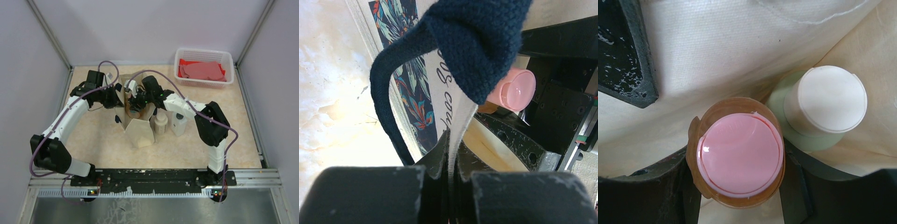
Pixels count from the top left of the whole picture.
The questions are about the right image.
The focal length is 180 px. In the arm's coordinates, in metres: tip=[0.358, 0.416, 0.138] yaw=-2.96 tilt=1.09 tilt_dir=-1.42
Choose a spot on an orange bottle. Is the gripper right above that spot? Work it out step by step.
Orange bottle: at (738, 161)
Where the gripper would land: (742, 138)
Error right in the image ≈ -0.006 m
Error up in the image ≈ -0.015 m
Image right, in the arm's axes = (cos(yaw), sin(yaw)) = (cos(-2.96), sin(-2.96)) = (-0.984, -0.181)
Image up, in the arm's axes = (-sin(yaw), cos(yaw)) = (0.181, -0.984)
Move = error right × image right + error up × image up = -0.006 × (-0.984, -0.181) + (-0.015) × (0.181, -0.984) = (0.003, 0.016) m
New position = tip + move = (0.358, 0.416) + (0.003, 0.016) = (0.361, 0.432) m
Length of the move = √(0.003² + 0.016²) = 0.016 m
Lined up (within 0.02 m)? 0.016 < 0.02, so yes
